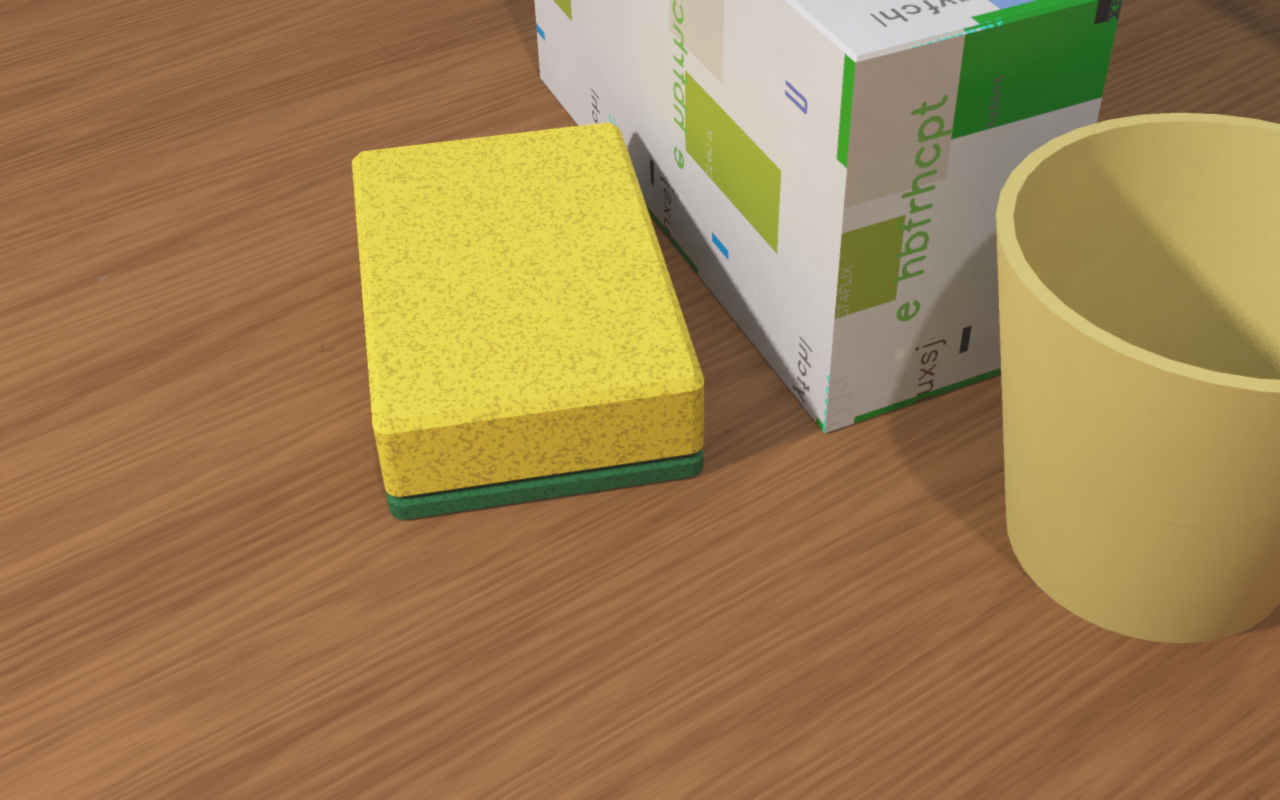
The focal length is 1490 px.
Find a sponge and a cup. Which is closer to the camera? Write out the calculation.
Sponge: pixel (520, 323), depth ≈ 32.3 cm
Cup: pixel (1120, 423), depth ≈ 24.9 cm
Compare the depths: 24.9 < 32.3
Closer: cup
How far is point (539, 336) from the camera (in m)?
0.32
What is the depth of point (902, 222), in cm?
30.3
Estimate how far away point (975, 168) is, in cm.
30.2
